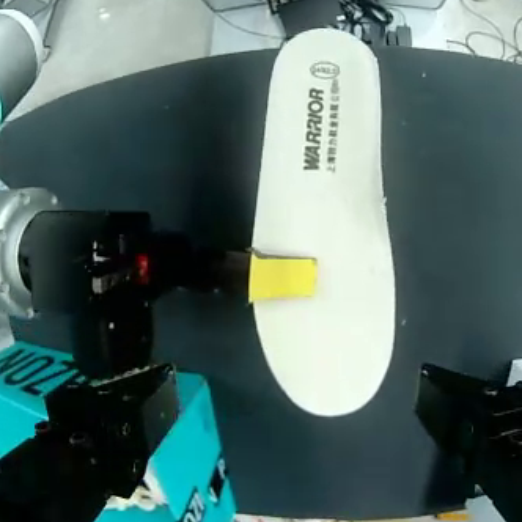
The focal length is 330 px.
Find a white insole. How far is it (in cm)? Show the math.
Position in the image: (326, 341)
Edges: (254, 224), (385, 221)
Apparent span = √((385 - 254)² + (224 - 221)²) = 131 px
Actual span ≈ 7.4 cm
Distance from the camera = focal length · actual span / apparent span = 330 · 7.4 / 131 = 18.6 cm
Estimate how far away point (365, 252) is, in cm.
18.6
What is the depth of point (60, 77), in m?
1.107
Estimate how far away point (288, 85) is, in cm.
18.0
